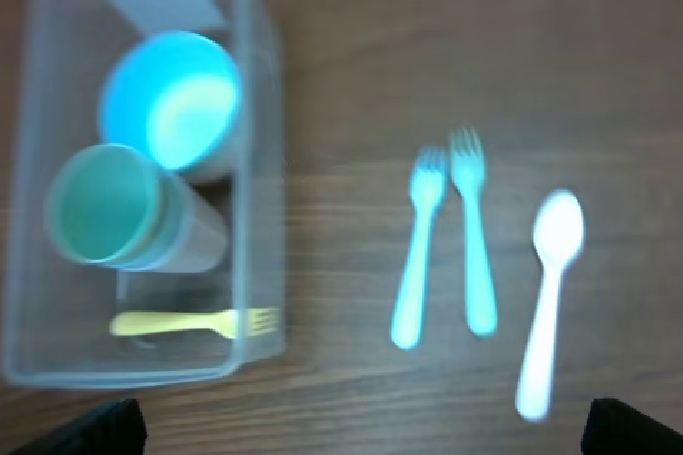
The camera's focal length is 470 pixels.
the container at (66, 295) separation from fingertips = 0.357 m
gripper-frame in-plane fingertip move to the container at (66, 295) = 0.233 m left; 0.110 m down
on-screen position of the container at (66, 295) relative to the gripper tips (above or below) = above
